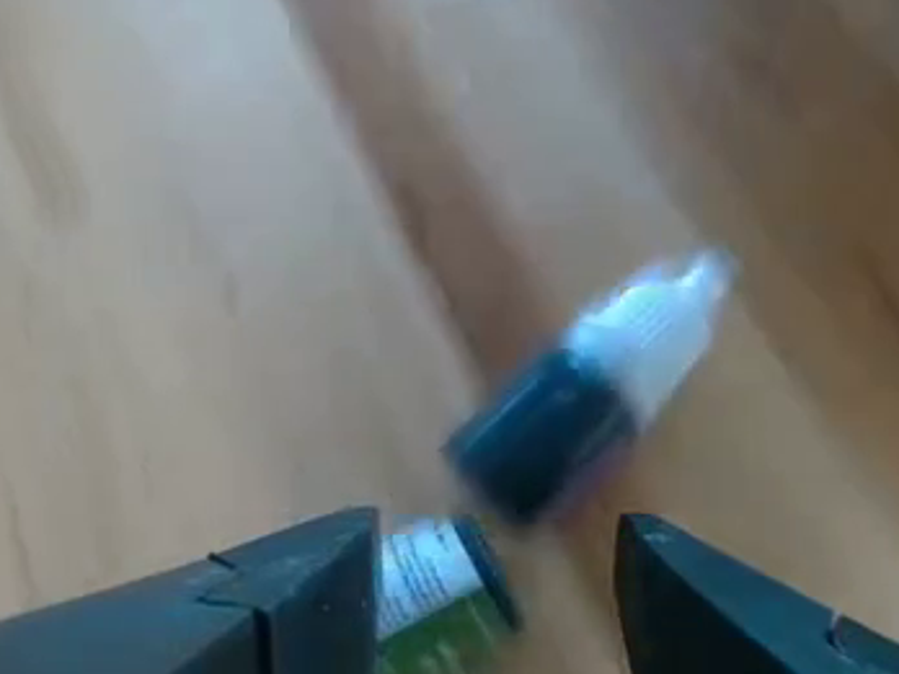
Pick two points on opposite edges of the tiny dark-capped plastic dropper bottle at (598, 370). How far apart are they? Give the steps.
Actual span ~ 1.7 cm
Edges: (563, 334), (647, 422)
Span in pixels = sqrt((647 - 563)**2 + (422 - 334)**2) = 122 px
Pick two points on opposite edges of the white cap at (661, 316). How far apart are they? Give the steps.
Actual span ~ 1.5 cm
Edges: (627, 282), (701, 356)
Span in pixels = sqrt((701 - 627)**2 + (356 - 282)**2) = 105 px
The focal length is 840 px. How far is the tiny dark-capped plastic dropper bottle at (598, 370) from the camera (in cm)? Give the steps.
Depth = focal length * actual span / span in pixels = 840 * 1.7 / 122 = 11.7 cm
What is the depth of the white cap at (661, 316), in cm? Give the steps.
Depth = focal length * actual span / span in pixels = 840 * 1.5 / 105 = 12.0 cm
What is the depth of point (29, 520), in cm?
13.2
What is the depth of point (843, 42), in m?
0.138
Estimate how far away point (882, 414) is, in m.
0.122
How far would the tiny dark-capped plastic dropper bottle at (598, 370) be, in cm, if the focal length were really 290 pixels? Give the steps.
Depth = focal length * actual span / span in pixels = 290 * 1.7 / 122 = 4.0 cm
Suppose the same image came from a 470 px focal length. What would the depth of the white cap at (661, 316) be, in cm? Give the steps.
Depth = focal length * actual span / span in pixels = 470 * 1.5 / 105 = 6.7 cm
